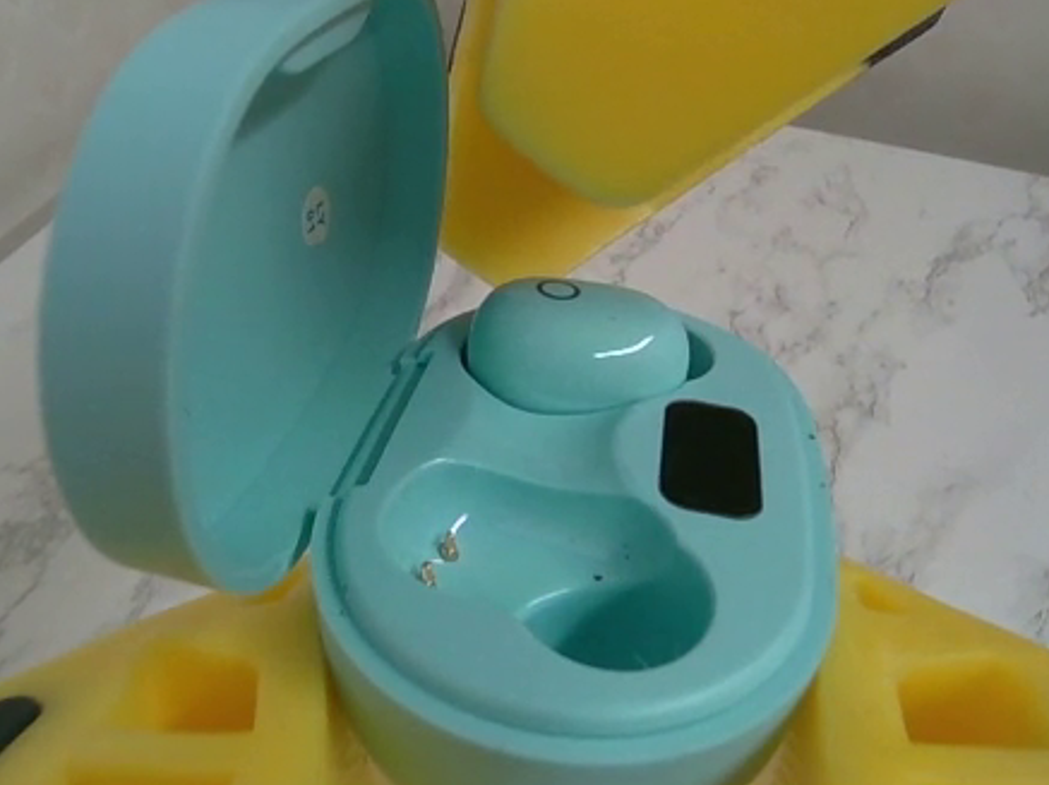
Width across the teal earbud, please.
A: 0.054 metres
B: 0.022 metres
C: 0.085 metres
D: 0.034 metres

B

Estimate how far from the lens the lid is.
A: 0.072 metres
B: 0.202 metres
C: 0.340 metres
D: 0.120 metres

A

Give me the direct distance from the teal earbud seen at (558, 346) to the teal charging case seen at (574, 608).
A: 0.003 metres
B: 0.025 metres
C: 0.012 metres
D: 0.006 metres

B

